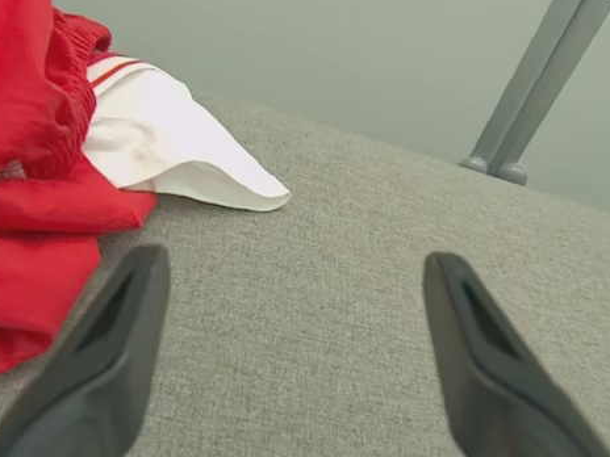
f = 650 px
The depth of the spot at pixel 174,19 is 70.7 cm.
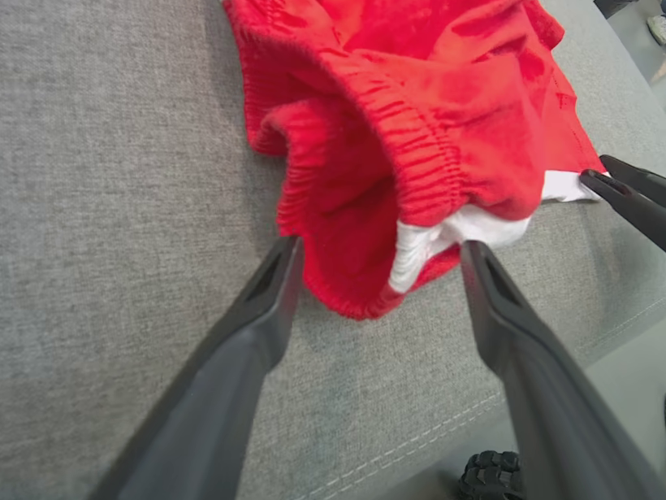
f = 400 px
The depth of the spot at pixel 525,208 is 11.5 cm.
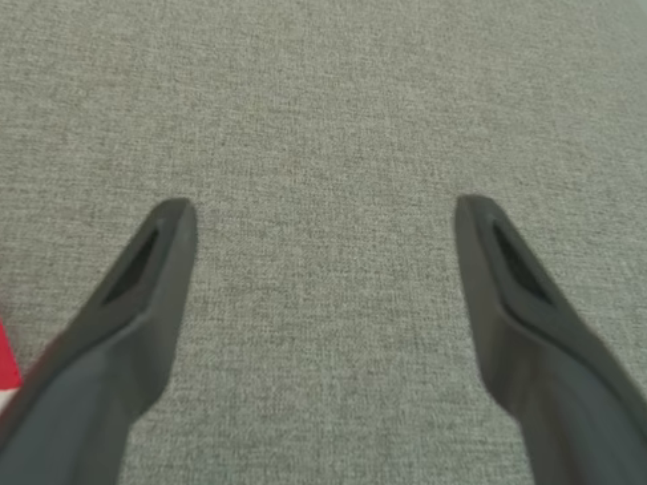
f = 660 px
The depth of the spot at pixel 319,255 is 20.2 cm.
